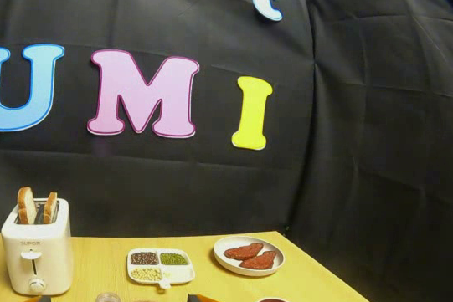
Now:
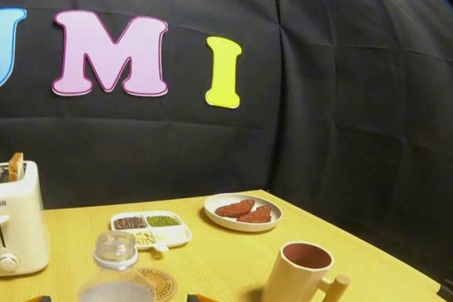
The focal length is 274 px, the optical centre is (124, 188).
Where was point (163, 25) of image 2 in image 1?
[195, 65]
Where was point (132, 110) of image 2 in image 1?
[160, 150]
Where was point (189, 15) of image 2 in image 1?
[221, 52]
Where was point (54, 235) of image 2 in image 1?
[78, 264]
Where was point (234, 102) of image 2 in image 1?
[259, 144]
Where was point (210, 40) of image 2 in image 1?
[241, 80]
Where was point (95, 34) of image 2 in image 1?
[128, 75]
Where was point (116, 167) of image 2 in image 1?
[142, 202]
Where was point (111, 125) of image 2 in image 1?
[140, 164]
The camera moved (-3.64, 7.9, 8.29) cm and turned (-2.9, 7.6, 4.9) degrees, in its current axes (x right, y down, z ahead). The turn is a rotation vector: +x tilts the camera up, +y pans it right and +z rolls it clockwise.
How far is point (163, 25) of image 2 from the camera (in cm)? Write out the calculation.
In image 1: (195, 65)
Lens distortion: too large to triangulate
Depth by eye ≈ 74.5 cm
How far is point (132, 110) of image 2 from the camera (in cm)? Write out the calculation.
In image 1: (160, 150)
Lens distortion: too large to triangulate
Depth by eye ≈ 79.7 cm
